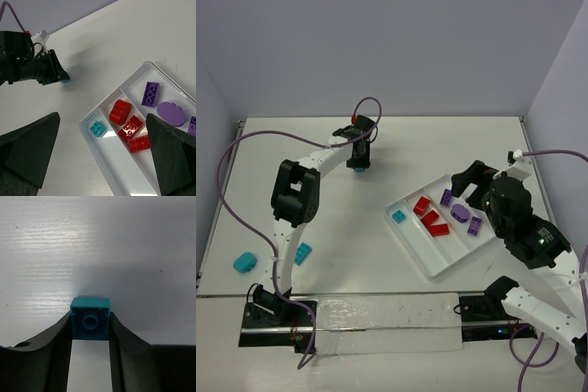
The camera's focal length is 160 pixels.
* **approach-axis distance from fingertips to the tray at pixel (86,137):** 119 millimetres
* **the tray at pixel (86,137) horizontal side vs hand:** Left
